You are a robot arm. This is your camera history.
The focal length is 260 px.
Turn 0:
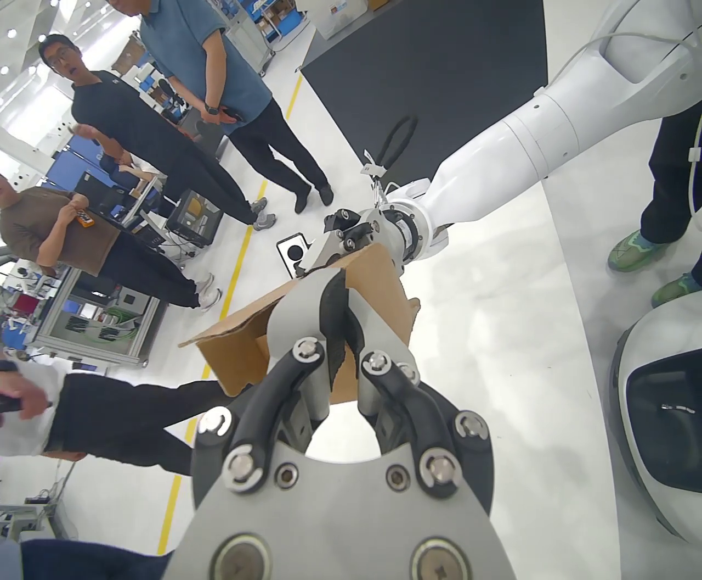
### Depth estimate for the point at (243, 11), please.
4.40 m

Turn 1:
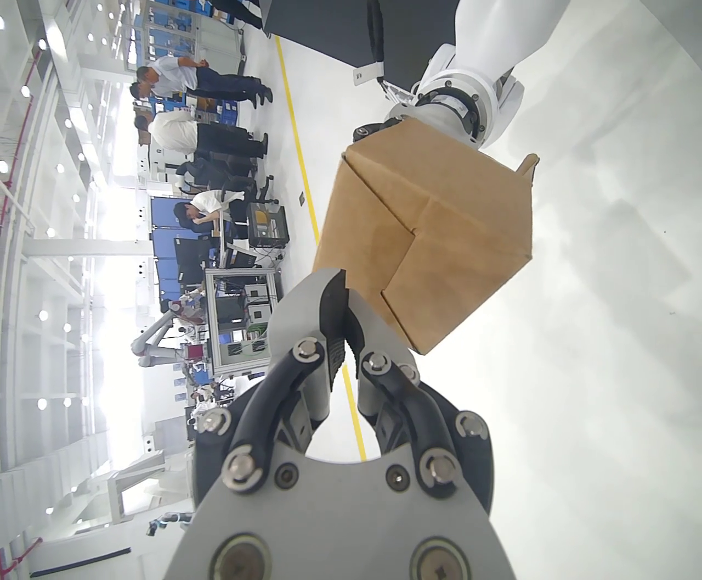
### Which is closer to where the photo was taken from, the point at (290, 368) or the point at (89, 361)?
The point at (290, 368)

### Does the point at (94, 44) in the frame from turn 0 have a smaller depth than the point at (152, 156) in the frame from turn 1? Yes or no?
No

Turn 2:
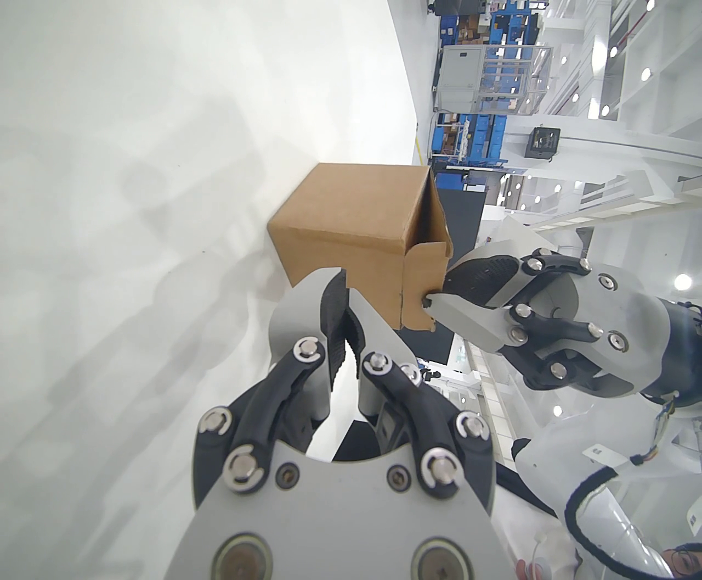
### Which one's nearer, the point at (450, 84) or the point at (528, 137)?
The point at (450, 84)

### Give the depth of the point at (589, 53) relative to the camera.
5.49 m

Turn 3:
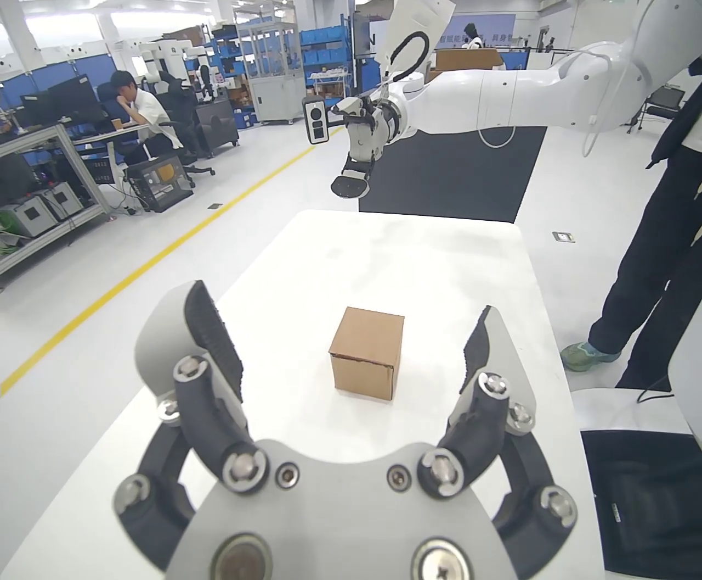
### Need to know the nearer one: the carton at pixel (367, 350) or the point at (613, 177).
The carton at pixel (367, 350)

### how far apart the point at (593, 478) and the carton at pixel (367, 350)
0.76 m

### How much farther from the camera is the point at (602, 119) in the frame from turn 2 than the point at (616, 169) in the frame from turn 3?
3.54 m

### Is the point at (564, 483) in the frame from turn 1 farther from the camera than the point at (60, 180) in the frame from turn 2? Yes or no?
Yes

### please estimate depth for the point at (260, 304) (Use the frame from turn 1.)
3.15 m

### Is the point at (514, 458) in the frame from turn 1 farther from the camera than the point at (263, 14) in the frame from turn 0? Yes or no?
No

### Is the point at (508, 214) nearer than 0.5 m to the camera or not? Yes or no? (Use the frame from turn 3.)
No

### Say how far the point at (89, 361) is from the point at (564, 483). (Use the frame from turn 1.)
7.76 m

